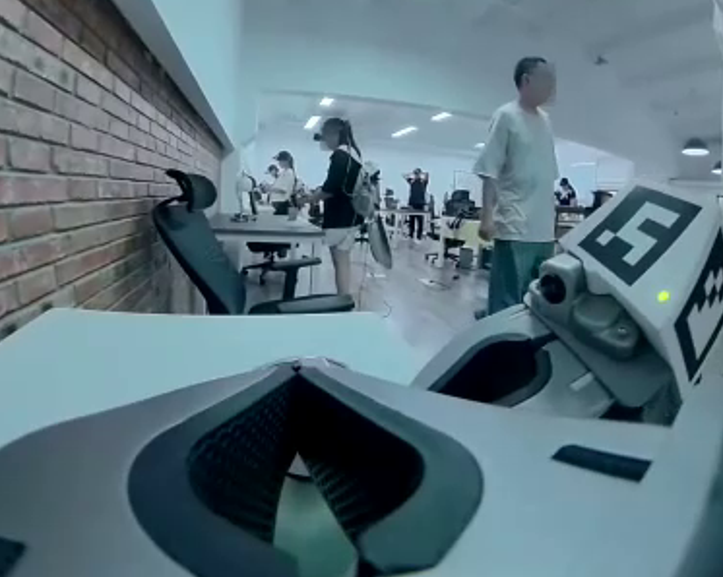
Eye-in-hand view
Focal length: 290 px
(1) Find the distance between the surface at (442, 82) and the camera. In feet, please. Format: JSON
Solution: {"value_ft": 10.3}
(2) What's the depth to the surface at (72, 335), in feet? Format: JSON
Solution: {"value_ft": 1.0}
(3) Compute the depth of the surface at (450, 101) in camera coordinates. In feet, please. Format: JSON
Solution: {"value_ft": 10.8}
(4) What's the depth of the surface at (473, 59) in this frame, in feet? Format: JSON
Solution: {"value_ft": 10.2}
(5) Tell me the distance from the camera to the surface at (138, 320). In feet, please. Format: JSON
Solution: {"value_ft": 1.3}
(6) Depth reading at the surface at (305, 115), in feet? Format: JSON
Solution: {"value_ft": 12.2}
